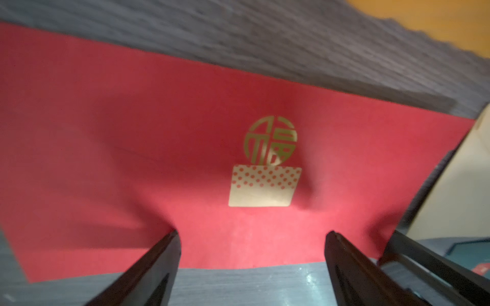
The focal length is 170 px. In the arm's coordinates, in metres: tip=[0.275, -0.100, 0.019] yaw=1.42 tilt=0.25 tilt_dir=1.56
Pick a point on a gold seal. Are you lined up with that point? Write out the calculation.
Gold seal: at (284, 135)
Spot straight below the gripper: (245, 234)
Gap right in the image ≈ 0.019 m
Gap up in the image ≈ 0.057 m
Image right, in the arm's axes = (cos(yaw), sin(yaw)) = (cos(1.42), sin(1.42)) = (0.150, 0.989)
Image up, in the arm's axes = (-sin(yaw), cos(yaw)) = (-0.989, 0.150)
Move = gap right × image right + gap up × image up = 0.019 × (0.150, 0.989) + 0.057 × (-0.989, 0.150) = (-0.054, 0.027) m
New position = tip + move = (0.275, -0.100) + (-0.054, 0.027) = (0.221, -0.073) m
Length of the move = √((-0.054)² + 0.027²) = 0.060 m
Lined up (within 0.02 m)? 0.060 ≥ 0.02, so no
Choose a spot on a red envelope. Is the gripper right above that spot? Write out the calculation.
Red envelope: at (132, 137)
Spot straight below the gripper: (245, 234)
Gap right in the image ≈ -0.044 m
Gap up in the image ≈ 0.061 m
Image right, in the arm's axes = (cos(yaw), sin(yaw)) = (cos(1.42), sin(1.42)) = (0.150, 0.989)
Image up, in the arm's axes = (-sin(yaw), cos(yaw)) = (-0.989, 0.150)
Move = gap right × image right + gap up × image up = -0.044 × (0.150, 0.989) + 0.061 × (-0.989, 0.150) = (-0.067, -0.034) m
New position = tip + move = (0.275, -0.100) + (-0.067, -0.034) = (0.208, -0.134) m
Length of the move = √((-0.067)² + (-0.034)²) = 0.075 m
Lined up (within 0.02 m)? 0.075 ≥ 0.02, so no
